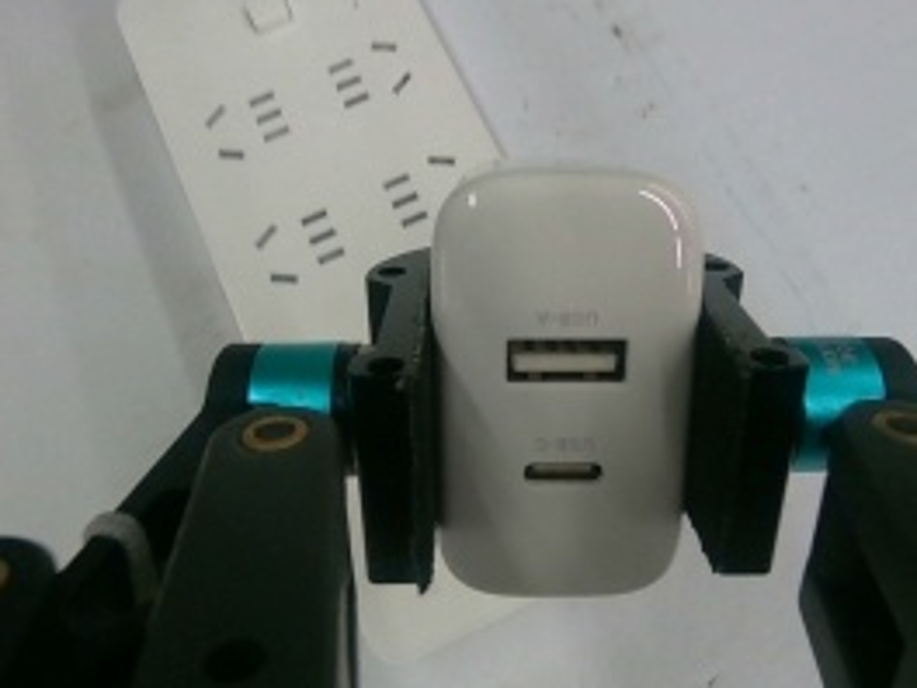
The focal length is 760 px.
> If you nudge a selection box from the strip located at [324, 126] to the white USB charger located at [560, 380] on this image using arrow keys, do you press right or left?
right
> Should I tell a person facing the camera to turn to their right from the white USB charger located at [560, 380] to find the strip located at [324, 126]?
yes
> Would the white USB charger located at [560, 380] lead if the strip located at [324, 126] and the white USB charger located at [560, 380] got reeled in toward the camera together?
yes
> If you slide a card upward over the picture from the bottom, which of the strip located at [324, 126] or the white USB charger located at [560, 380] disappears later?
the strip
